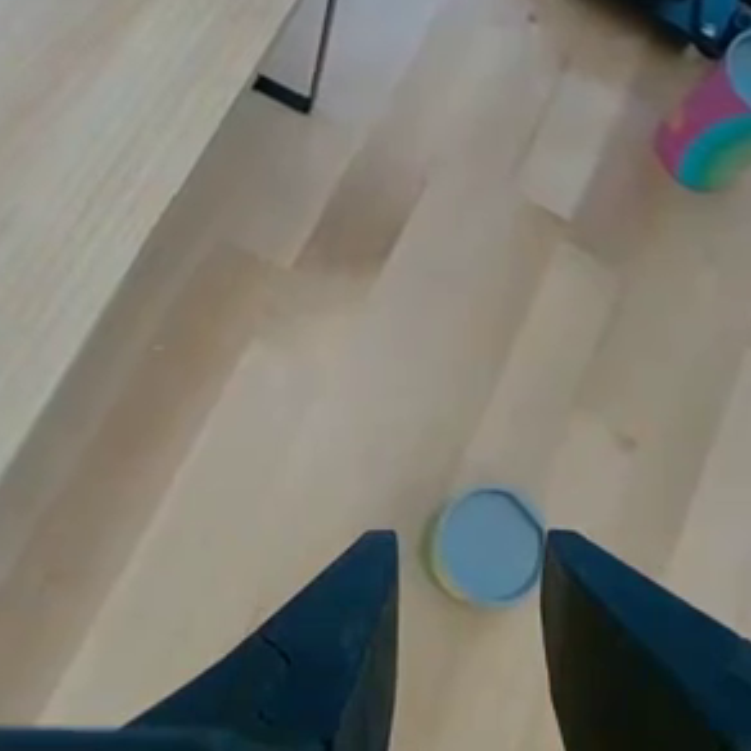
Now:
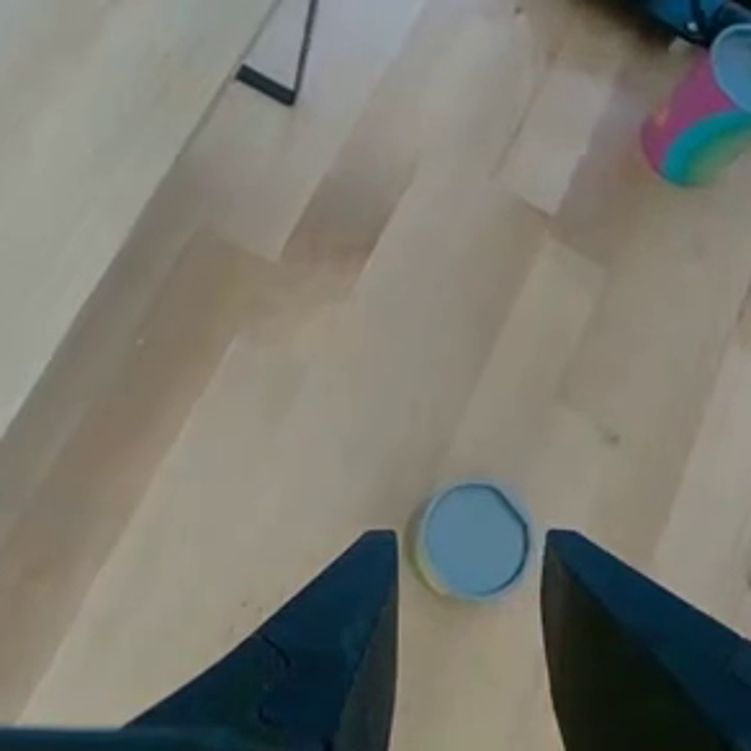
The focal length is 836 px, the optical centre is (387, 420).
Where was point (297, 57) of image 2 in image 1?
[312, 66]
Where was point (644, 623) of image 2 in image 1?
on the gripper
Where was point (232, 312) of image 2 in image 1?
[248, 319]
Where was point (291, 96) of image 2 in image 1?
[307, 104]
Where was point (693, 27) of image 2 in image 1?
[707, 31]
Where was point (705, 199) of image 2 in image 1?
[721, 204]
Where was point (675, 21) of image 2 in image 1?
[687, 26]
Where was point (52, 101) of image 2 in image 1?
[71, 112]
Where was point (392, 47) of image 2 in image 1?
[406, 55]
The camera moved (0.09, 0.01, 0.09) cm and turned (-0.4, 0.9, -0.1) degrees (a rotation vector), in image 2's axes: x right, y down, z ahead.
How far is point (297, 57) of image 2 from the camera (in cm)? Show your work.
In image 1: (312, 66)
Lens distortion: small
Corrected for the turn = (312, 66) rotated by (0.4, -0.9, 0.1) degrees = (299, 58)
Disparity in x = 299 − 297 = 2 px, too small to triangulate
Depth by eye ≈ 53.1 cm
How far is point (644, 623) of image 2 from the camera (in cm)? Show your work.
In image 1: it moves with the camera, so can't triangulate
Depth by eye ≈ 7.7 cm
